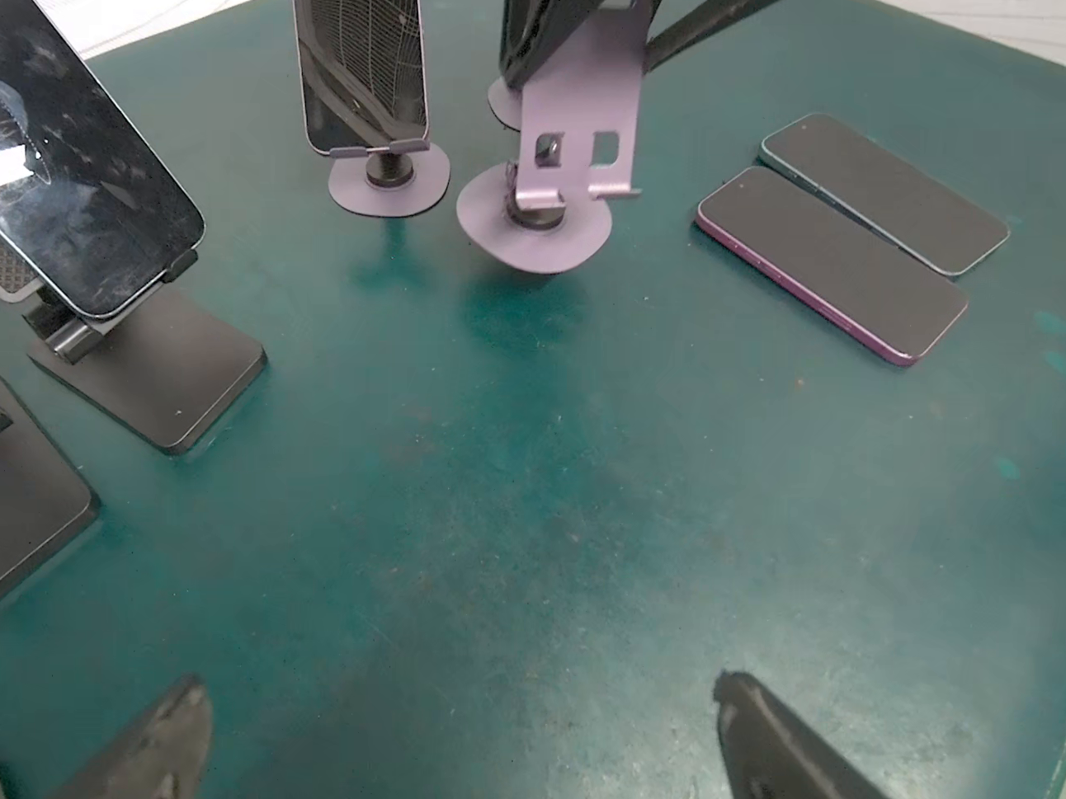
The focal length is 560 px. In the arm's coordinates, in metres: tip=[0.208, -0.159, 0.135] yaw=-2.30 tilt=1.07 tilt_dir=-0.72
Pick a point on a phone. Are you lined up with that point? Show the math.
Phone: pixel (361, 39)
Where the gripper would land if lowered straight down: (456, 763)
Offset right in the image ≈ -0.053 m
Offset up in the image ≈ 0.319 m
Image right, in the arm's axes = (cos(yaw), sin(yaw)) = (cos(-2.30), sin(-2.30)) = (-0.666, -0.746)
Image up, in the arm's axes = (-sin(yaw), cos(yaw)) = (0.746, -0.666)
Move = offset right × image right + offset up × image up = -0.053 × (-0.666, -0.746) + 0.319 × (0.746, -0.666) = (0.273, -0.173) m
Goal = tip + move = (0.208, -0.159) + (0.273, -0.173) = (0.481, -0.332) m
Distance to move = √(0.273² + (-0.173)²) = 0.323 m
Lined up (within 0.02 m)? 0.323 ≥ 0.02, so no
